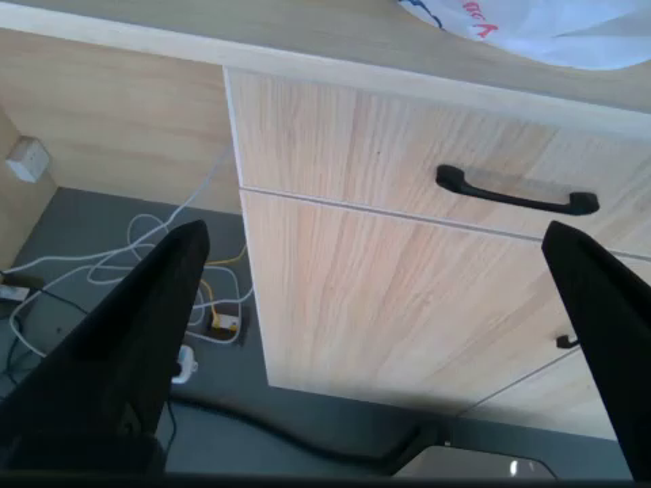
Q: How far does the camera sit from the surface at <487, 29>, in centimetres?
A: 28.3 cm
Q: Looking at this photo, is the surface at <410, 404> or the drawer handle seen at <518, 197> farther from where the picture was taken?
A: the surface at <410, 404>
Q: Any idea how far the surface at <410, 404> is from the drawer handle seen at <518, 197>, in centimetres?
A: 73.5 cm
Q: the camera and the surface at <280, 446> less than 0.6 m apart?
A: no
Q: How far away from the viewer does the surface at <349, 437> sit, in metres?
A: 1.001 m
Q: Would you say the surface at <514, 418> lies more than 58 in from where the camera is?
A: no
